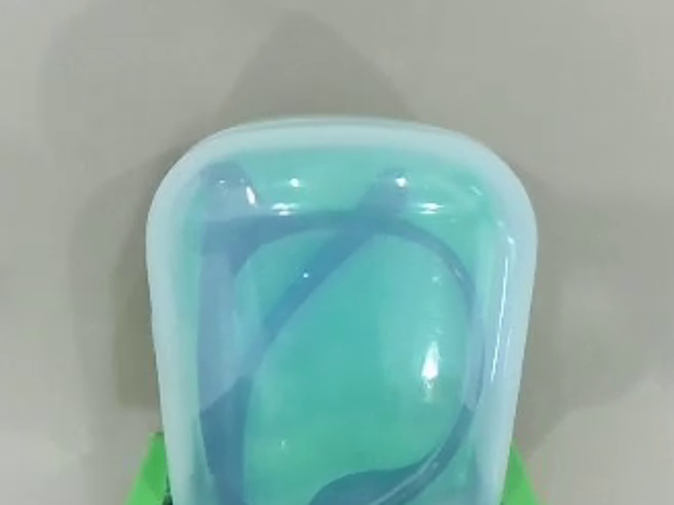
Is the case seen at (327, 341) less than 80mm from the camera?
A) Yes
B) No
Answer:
B
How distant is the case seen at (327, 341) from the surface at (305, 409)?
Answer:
12mm
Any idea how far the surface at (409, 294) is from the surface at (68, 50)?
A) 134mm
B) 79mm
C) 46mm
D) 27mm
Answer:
B
